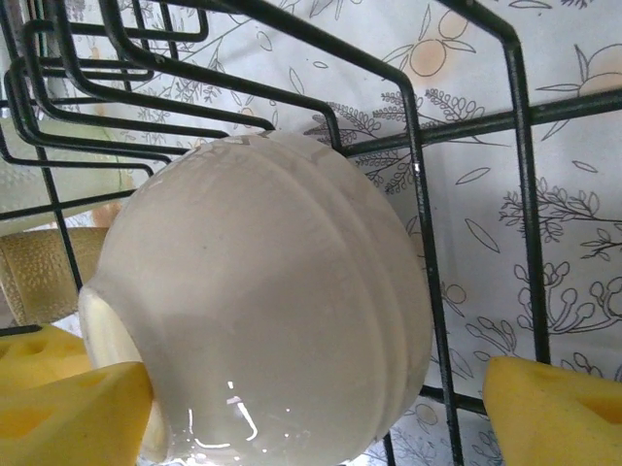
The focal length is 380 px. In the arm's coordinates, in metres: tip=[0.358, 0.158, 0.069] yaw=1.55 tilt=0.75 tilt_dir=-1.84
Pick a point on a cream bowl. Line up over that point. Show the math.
Cream bowl: pixel (262, 311)
Spot straight below the gripper: (318, 377)
Offset right in the picture ~ -0.002 m
Offset up in the picture ~ 0.022 m
Picture right, in the arm's axes = (cos(yaw), sin(yaw)) = (cos(1.55), sin(1.55)) = (0.021, 1.000)
Picture up, in the arm's axes = (-sin(yaw), cos(yaw)) = (-1.000, 0.021)
Move = offset right * picture right + offset up * picture up = -0.002 * (0.021, 1.000) + 0.022 * (-1.000, 0.021) = (-0.022, -0.002) m
New position = tip + move = (0.358, 0.158) + (-0.022, -0.002) = (0.336, 0.156) m
Length of the move = sqrt((-0.022)**2 + (-0.002)**2) = 0.022 m
Lined up to begin with (within 0.02 m)? 0.022 >= 0.02, so no
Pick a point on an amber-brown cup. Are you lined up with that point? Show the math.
Amber-brown cup: pixel (39, 271)
Spot straight below the gripper: (318, 377)
Offset right in the picture ~ -0.250 m
Offset up in the picture ~ -0.032 m (measured parallel to the ground, though from here the point appears above the landing spot)
Picture right, in the arm's axes = (cos(yaw), sin(yaw)) = (cos(1.55), sin(1.55)) = (0.021, 1.000)
Picture up, in the arm's axes = (-sin(yaw), cos(yaw)) = (-1.000, 0.021)
Move = offset right * picture right + offset up * picture up = -0.250 * (0.021, 1.000) + (-0.032) * (-1.000, 0.021) = (0.027, -0.251) m
New position = tip + move = (0.358, 0.158) + (0.027, -0.251) = (0.385, -0.093) m
Length of the move = sqrt(0.027**2 + (-0.251)**2) = 0.252 m
Lined up (within 0.02 m)? 0.252 >= 0.02, so no
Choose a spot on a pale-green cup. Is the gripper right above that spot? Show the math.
Pale-green cup: pixel (33, 184)
Spot straight below the gripper: (318, 377)
Offset right in the picture ~ -0.236 m
Offset up in the picture ~ 0.029 m
Picture right, in the arm's axes = (cos(yaw), sin(yaw)) = (cos(1.55), sin(1.55)) = (0.021, 1.000)
Picture up, in the arm's axes = (-sin(yaw), cos(yaw)) = (-1.000, 0.021)
Move = offset right * picture right + offset up * picture up = -0.236 * (0.021, 1.000) + 0.029 * (-1.000, 0.021) = (-0.034, -0.235) m
New position = tip + move = (0.358, 0.158) + (-0.034, -0.235) = (0.324, -0.077) m
Length of the move = sqrt((-0.034)**2 + (-0.235)**2) = 0.237 m
Lined up (within 0.02 m)? 0.237 >= 0.02, so no
